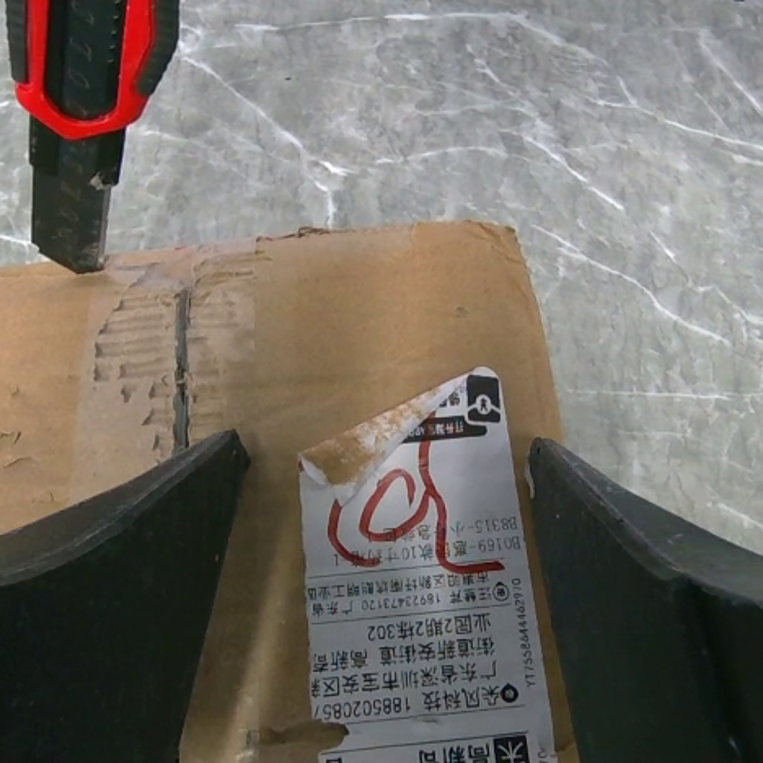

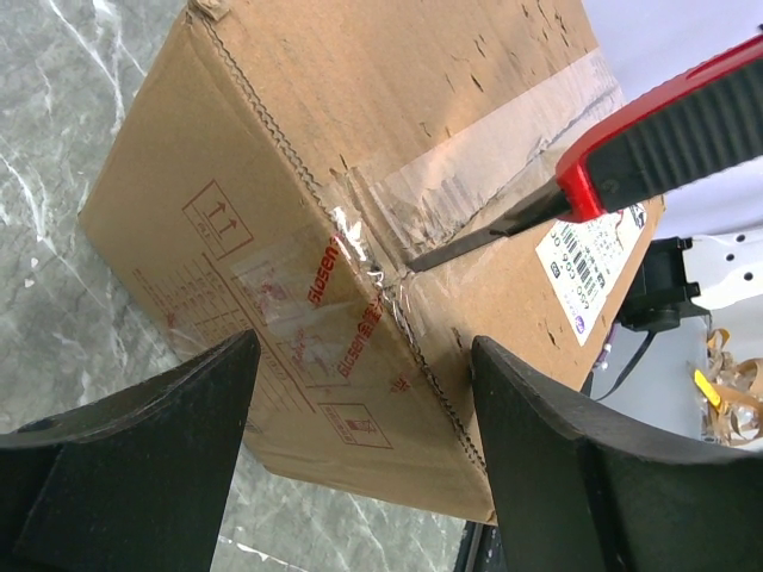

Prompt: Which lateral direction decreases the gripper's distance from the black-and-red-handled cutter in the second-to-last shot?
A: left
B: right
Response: A

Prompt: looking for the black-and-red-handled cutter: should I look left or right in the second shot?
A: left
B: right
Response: B

